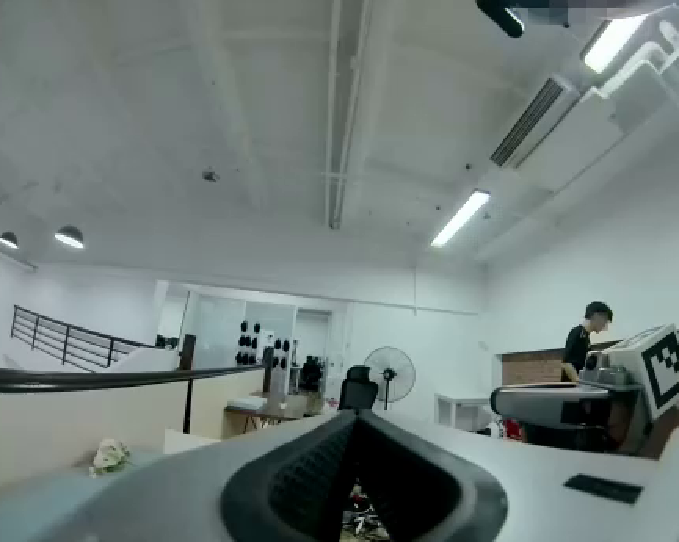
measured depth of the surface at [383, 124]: 8 ft.
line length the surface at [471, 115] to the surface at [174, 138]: 12 ft.
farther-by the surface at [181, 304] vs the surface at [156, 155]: 7 ft.
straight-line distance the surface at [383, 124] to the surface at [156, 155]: 11 ft.
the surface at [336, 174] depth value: 9 ft.
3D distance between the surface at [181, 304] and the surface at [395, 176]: 18 ft.
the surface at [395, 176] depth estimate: 10 ft.
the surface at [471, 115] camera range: 6 ft.
